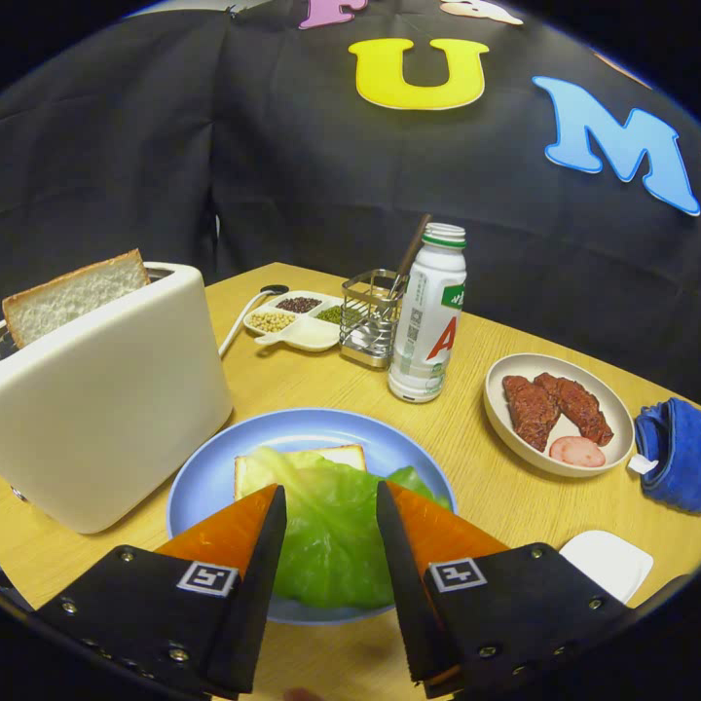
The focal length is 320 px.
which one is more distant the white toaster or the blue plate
blue plate
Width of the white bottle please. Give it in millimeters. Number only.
56
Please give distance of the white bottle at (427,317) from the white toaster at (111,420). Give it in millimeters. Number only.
274
